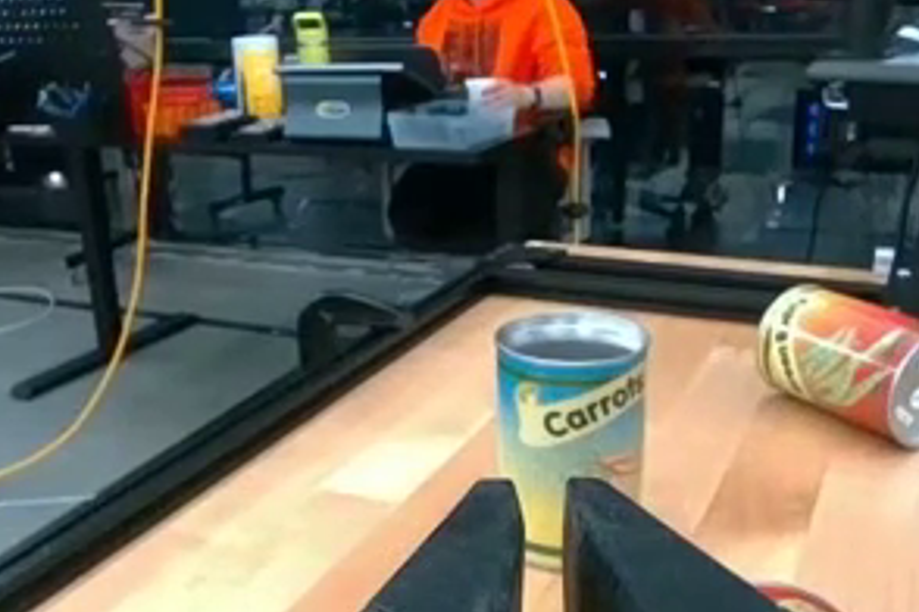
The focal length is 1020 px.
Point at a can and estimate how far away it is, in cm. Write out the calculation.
Position in the image: (851, 357)
Endpoints: (840, 417), (888, 309)
Size in the image = √((888 - 840)² + (417 - 309)²) = 118 px
Real size ≈ 6.7 cm
Depth = focal length × real size / size in the image = 1020 × 6.7 / 118 = 57.9 cm
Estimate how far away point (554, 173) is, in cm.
227.2
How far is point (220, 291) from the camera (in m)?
3.80
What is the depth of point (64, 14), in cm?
229.2
